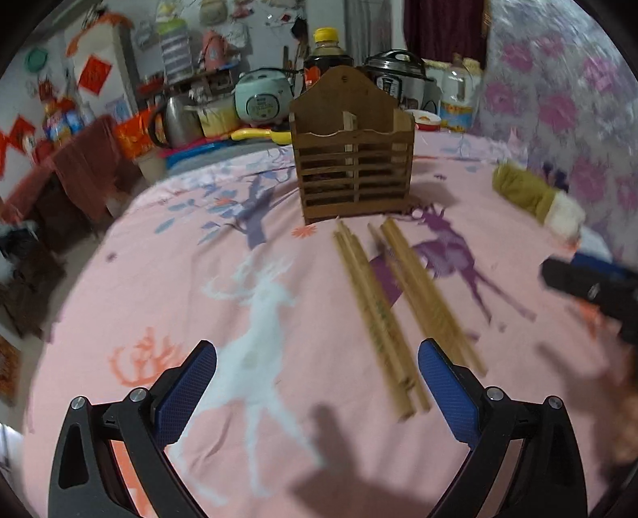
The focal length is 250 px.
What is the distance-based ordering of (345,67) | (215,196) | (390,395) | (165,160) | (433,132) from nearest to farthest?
(390,395)
(345,67)
(215,196)
(433,132)
(165,160)

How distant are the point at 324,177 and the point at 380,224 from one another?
91 mm

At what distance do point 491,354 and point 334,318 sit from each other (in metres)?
0.146

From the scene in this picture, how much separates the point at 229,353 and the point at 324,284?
11.0 centimetres

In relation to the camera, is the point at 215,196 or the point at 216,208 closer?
the point at 216,208

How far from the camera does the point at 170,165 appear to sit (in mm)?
811

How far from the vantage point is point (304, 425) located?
145 mm

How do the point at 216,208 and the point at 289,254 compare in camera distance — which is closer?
the point at 289,254

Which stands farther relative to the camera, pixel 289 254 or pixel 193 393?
pixel 289 254

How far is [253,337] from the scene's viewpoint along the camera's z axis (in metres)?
0.201

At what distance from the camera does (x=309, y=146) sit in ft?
0.852

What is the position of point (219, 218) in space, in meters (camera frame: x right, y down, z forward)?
(-0.145, -0.060, 0.341)

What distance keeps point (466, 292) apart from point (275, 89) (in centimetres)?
85.3

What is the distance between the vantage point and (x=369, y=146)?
26.7cm

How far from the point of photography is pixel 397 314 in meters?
0.209

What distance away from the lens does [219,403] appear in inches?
6.16

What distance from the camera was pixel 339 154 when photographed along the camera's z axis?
26.8 cm

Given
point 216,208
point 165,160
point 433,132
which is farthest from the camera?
point 165,160

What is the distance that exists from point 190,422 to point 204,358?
10.6 centimetres

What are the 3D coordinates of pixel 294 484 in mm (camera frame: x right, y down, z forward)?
(-16, 146, 112)

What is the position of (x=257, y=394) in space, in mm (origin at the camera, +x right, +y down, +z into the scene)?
(-46, 101, 163)

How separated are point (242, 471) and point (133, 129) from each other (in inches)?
83.57

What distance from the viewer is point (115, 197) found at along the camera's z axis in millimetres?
1421
